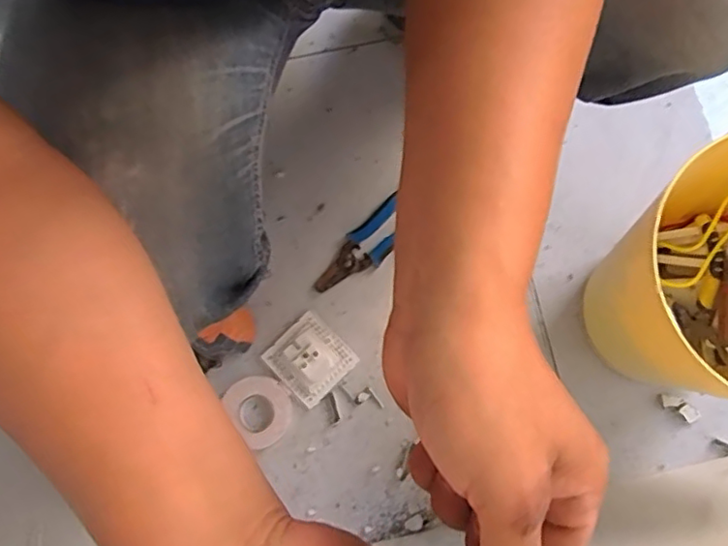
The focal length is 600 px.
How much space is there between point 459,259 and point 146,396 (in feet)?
0.486

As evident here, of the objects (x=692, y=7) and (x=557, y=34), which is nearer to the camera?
(x=557, y=34)

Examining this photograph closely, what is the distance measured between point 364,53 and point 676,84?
1.511ft

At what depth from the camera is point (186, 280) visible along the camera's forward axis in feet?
1.227

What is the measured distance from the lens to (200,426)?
271 mm

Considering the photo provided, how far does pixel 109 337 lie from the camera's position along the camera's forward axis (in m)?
0.271

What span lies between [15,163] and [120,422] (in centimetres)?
13.5

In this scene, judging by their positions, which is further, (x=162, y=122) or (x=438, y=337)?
(x=162, y=122)

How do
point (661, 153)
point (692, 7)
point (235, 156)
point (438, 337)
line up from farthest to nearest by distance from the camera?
point (661, 153)
point (235, 156)
point (692, 7)
point (438, 337)

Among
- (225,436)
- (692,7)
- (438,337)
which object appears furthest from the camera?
(692,7)

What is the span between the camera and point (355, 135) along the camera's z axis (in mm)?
778

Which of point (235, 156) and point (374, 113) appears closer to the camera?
point (235, 156)

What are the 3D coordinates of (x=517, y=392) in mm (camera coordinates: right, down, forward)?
(55, 43, 210)

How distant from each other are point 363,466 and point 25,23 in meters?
0.521

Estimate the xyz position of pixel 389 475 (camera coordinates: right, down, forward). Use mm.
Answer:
(30, 233, 686)

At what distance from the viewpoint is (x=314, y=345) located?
705 millimetres

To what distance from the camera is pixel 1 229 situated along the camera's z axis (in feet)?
0.908

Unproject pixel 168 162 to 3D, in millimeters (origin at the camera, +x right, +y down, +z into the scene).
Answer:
(-119, -68, 377)

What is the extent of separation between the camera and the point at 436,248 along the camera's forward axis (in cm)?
23.7

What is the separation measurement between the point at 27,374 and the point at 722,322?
21.05 inches

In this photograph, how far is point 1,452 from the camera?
0.762m

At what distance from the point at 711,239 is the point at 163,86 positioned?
48.6cm

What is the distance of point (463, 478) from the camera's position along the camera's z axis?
209mm
